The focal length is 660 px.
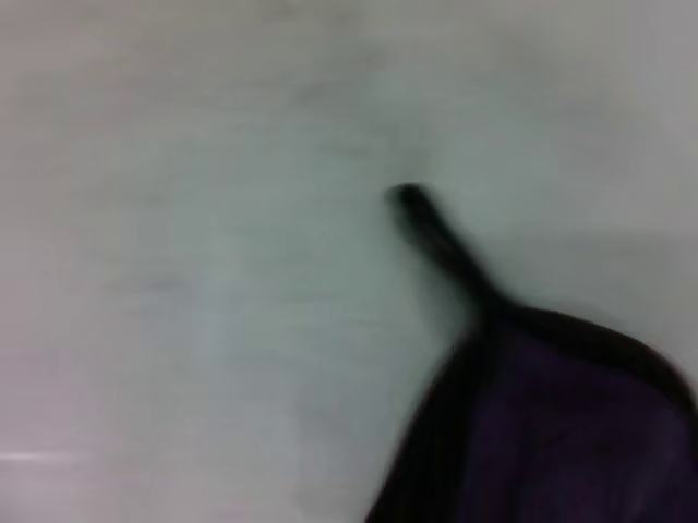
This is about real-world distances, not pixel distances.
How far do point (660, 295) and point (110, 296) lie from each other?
158mm

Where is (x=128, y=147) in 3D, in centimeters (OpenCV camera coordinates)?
(-6.1, -3.1, 17.8)

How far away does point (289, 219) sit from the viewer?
0.601 feet

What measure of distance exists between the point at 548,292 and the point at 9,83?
0.159 metres

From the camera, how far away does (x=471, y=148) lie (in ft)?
0.646

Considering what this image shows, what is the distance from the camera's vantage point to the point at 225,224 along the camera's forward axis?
0.180 metres

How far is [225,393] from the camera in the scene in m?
0.173

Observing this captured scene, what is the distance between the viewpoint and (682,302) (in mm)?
202

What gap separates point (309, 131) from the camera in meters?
0.188

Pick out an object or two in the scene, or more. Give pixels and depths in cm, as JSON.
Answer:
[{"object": "rag", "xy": [566, 425], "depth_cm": 18.7}, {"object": "table", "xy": [164, 218], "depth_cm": 17.7}]

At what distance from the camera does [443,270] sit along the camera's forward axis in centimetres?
18.9

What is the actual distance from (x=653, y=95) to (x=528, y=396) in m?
0.106

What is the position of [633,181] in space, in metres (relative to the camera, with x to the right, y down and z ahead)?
(0.086, -0.025, 0.206)

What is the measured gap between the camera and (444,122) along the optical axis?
197 millimetres

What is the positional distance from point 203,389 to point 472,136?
0.106 m
